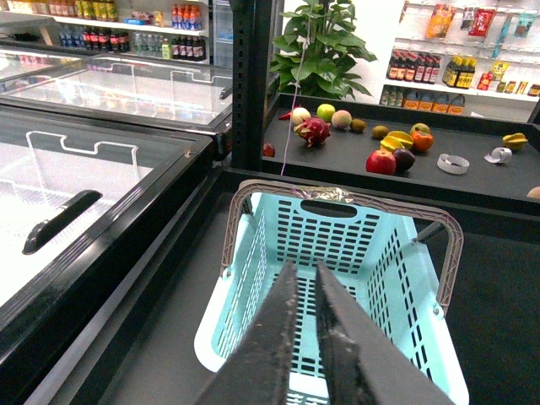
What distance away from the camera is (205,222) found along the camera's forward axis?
0.846 m

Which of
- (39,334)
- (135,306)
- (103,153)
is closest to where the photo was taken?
(39,334)

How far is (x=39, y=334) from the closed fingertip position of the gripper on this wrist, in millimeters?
437

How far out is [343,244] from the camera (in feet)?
2.230

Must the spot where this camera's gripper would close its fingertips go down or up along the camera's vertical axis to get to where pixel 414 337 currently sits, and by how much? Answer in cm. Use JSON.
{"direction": "down", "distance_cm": 15.9}

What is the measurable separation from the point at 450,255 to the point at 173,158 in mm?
630

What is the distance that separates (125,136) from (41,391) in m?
0.660

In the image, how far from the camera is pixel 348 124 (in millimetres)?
1474

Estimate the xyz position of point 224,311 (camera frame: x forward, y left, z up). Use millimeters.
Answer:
(407, 65, -136)

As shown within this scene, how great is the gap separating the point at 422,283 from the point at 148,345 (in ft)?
1.448

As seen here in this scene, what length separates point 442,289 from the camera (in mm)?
408

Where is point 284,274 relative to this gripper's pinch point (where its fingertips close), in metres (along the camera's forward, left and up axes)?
(-0.010, 0.006, 0.001)

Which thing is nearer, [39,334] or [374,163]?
[39,334]

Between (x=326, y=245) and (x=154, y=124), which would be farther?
(x=154, y=124)

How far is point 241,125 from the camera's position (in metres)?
0.886

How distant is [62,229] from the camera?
53.3 cm

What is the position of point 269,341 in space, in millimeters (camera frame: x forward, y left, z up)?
(65, 1, -27)

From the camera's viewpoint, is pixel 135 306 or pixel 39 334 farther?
pixel 135 306

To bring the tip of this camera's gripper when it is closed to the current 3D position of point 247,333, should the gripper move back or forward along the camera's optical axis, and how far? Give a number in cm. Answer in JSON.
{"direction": "back", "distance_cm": 3.6}

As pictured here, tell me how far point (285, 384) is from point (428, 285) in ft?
1.343

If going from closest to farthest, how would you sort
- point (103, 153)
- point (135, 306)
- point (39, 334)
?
point (39, 334) → point (135, 306) → point (103, 153)

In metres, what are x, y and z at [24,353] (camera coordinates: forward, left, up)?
(0.372, 0.292, -0.176)

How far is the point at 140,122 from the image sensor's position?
0.943 m

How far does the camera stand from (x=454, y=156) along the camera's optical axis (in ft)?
4.169

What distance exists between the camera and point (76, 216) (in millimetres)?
563

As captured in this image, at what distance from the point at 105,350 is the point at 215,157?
589 millimetres

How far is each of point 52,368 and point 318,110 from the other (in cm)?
136.7
